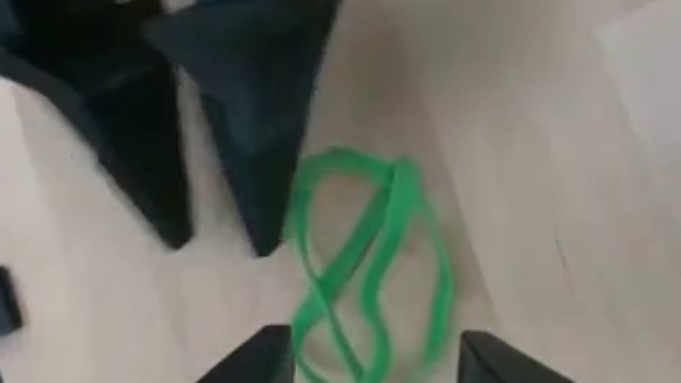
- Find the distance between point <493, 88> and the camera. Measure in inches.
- 7.4 inches
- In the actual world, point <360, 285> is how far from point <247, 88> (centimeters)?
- 7.2 centimeters
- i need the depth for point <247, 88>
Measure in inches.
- 6.2 inches
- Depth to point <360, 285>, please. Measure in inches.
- 7.9 inches
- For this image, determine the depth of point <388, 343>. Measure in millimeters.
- 197 millimeters
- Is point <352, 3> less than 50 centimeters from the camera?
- yes
